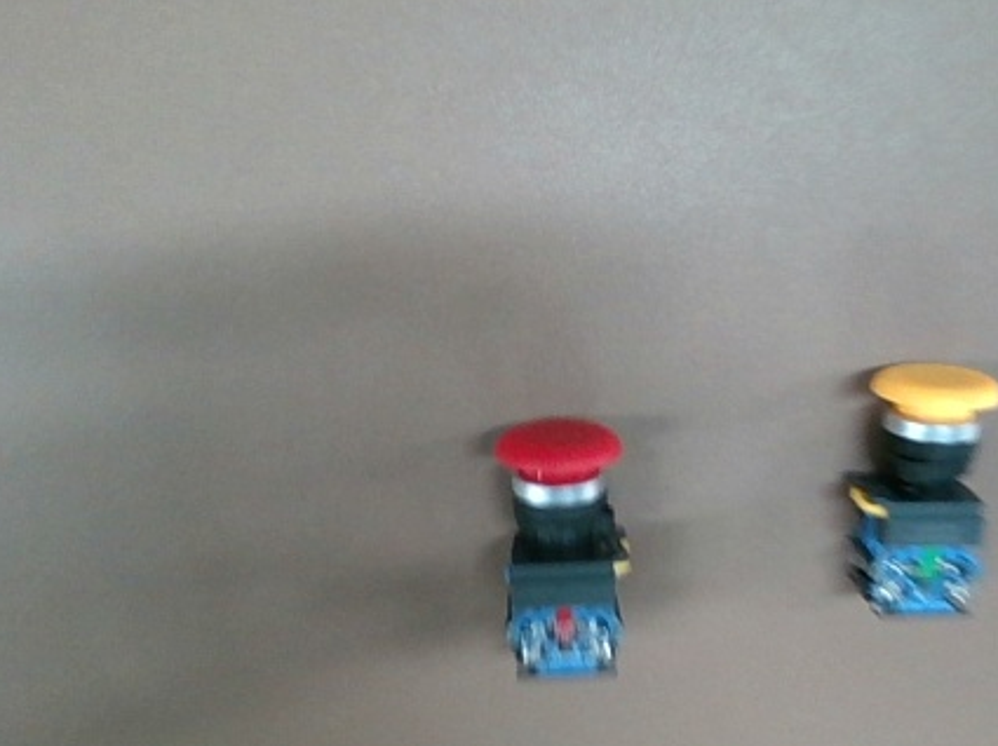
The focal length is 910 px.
Operator: Report the point-to-point distance between the red-capped button at <550, 451> and the yellow button at <926, 392>.
A: 4 inches
B: 22 inches
C: 13 inches
D: 8 inches
Robot: A: 4 inches
